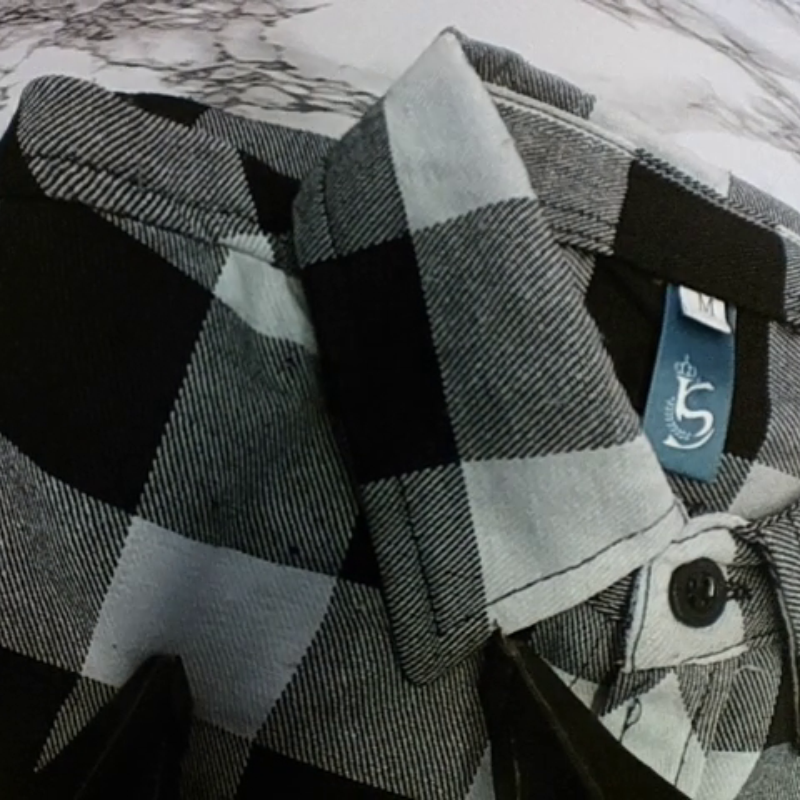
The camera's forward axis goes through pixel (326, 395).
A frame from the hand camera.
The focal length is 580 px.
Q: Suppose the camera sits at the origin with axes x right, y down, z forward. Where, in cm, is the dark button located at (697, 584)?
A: [6.7, 3.4, 8.4]
